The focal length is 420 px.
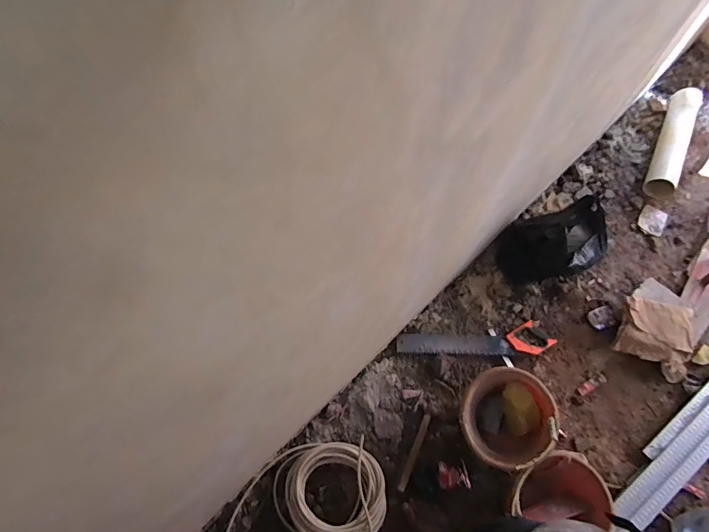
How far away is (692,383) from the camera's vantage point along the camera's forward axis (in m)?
1.444

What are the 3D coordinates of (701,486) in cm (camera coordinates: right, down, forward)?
(109.5, 69.7, 129.4)

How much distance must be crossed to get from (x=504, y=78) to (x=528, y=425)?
101.6cm

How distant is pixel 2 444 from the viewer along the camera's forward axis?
0.362 m

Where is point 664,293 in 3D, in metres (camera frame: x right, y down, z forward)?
(1.099, 0.101, 1.498)

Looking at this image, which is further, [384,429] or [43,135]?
[384,429]

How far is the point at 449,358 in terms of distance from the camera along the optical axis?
57.64 inches

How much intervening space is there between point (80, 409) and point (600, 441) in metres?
1.512

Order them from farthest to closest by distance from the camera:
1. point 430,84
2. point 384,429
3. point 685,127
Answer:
point 685,127
point 384,429
point 430,84

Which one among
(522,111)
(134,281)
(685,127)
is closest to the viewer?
(134,281)

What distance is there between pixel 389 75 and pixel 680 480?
159.1cm

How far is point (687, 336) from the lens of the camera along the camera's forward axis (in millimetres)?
1458

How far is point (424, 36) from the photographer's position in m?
0.417

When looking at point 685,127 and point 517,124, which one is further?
point 685,127

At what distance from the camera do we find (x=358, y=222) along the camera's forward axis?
0.595m

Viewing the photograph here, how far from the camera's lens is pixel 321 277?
24.27 inches

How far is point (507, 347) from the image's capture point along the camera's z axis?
1481 mm

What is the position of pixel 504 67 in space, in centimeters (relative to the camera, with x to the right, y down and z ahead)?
(21.1, -27.6, 60.8)

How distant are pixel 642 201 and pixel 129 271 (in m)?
2.071

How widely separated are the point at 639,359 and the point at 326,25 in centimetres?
160.2

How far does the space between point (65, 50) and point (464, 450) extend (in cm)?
142.5

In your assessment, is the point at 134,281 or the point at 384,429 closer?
the point at 134,281

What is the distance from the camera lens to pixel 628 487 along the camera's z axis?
4.258 feet
